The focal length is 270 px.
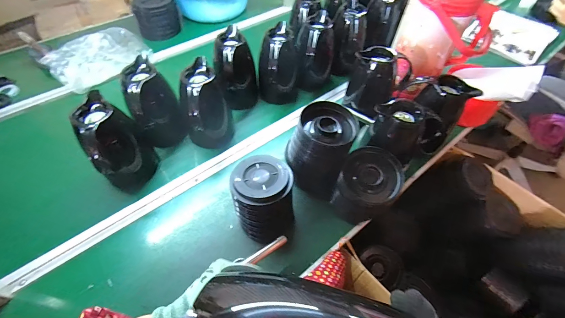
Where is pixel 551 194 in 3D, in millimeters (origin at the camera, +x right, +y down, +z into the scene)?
(1548, 202, 1533)

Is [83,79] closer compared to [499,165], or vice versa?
[83,79]

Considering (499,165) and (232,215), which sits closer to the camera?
(232,215)

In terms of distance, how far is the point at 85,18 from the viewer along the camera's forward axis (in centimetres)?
138.8

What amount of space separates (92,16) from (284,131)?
4.466 feet

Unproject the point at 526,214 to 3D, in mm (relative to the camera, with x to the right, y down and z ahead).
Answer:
(680, 155, 743)

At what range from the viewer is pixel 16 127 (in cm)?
76.6

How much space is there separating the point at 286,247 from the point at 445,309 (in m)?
0.48

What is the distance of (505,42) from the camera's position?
108.9 cm

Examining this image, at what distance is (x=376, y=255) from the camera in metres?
0.72

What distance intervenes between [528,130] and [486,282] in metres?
0.87

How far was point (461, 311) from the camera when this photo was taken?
69.7 centimetres

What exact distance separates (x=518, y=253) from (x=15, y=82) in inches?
62.00

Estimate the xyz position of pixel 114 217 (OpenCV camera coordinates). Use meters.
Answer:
(-0.380, 0.133, 0.604)

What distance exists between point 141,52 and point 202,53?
24.2cm

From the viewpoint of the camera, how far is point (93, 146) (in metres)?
0.53

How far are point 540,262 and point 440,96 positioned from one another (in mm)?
483

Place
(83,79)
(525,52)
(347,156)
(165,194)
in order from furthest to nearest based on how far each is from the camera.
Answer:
(525,52)
(83,79)
(165,194)
(347,156)

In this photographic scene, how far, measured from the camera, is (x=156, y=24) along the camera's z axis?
3.370 feet

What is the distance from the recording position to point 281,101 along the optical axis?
852 mm

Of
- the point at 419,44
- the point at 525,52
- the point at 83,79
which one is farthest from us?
the point at 525,52

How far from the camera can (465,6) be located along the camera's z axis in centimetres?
66.9

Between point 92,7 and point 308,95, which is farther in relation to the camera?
point 92,7
